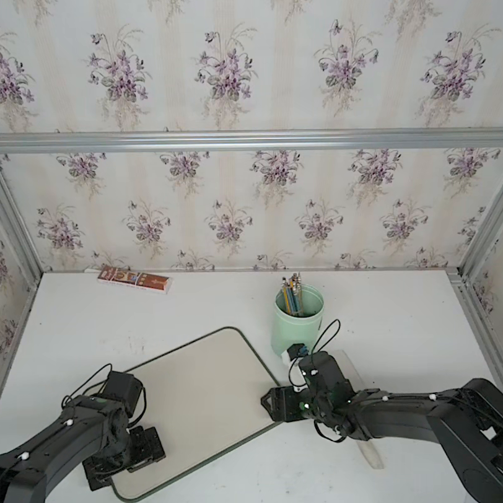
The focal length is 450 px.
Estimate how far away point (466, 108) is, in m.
0.95
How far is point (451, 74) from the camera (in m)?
0.90
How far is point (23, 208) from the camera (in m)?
1.13
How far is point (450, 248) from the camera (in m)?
1.23
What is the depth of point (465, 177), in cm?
107.5
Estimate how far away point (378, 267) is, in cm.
127.4
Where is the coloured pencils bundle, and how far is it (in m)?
(292, 289), 0.953 m
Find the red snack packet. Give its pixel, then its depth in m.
(144, 280), 1.200 m
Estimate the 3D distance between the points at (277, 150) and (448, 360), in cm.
62.2
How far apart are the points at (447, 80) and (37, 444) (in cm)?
98.0
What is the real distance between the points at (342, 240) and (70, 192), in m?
0.70
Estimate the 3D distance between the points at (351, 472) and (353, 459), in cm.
2.5
